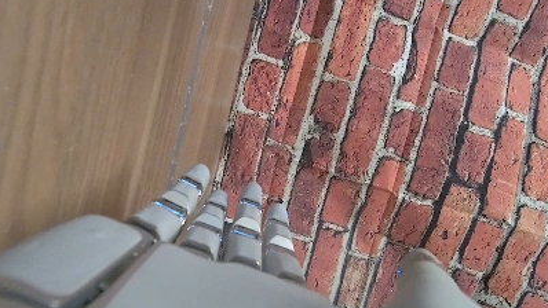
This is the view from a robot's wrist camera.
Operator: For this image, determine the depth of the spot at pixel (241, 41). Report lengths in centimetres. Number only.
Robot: 53.3
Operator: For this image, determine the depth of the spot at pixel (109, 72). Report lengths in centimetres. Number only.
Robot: 16.4
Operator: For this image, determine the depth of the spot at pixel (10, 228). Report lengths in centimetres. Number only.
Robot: 11.5
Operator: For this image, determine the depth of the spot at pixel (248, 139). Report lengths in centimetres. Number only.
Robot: 57.7
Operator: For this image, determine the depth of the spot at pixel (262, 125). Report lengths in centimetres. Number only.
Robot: 58.0
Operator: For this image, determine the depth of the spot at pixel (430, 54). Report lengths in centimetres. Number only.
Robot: 59.6
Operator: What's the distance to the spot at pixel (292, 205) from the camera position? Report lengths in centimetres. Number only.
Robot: 58.4
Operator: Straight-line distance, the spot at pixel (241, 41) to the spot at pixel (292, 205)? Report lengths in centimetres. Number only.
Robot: 28.2
